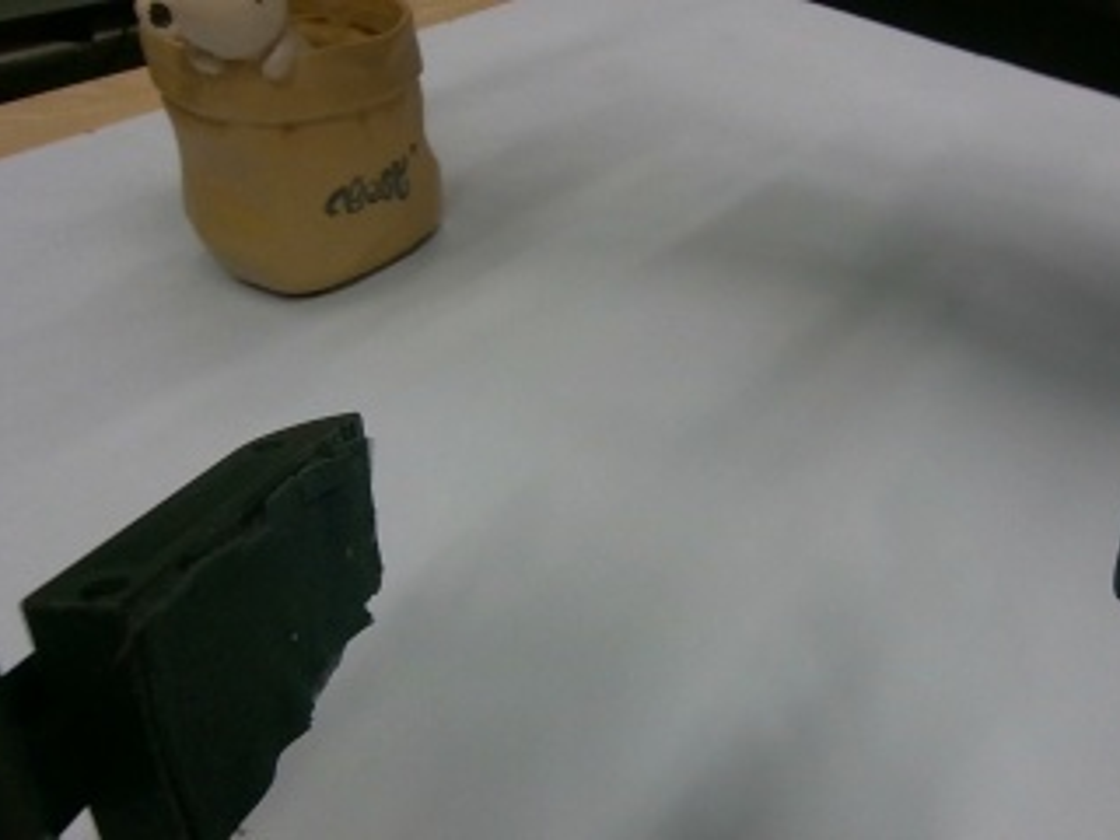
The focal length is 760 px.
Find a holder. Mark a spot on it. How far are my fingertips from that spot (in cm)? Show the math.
Where the fingertips would meet: pixel (740, 470), depth ≈ 11.4 cm
Holder: pixel (306, 166), depth ≈ 22.9 cm
Ahead = object depth - fingertip depth = 22.9 - 11.4 = 11.5 cm
Right of the fingertips ≈ -12.1 cm
Down from the fingertips ≈ -8.5 cm
Straight-line distance = √(ahead² + right² + down²) = √(11.5² + (-12.1)² + (-8.5)²) = 18.7 cm
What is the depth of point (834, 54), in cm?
45.8
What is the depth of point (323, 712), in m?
0.164
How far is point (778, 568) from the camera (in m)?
0.201
